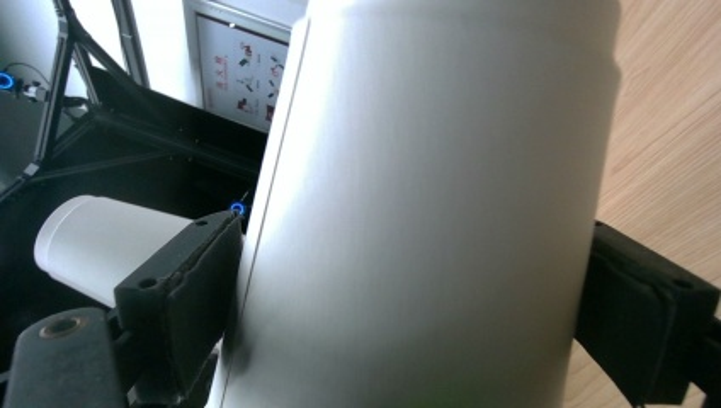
viewer distance to the cup @ [425, 211]: 2.2 inches
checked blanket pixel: can't see any checked blanket
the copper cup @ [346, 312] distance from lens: copper cup not found
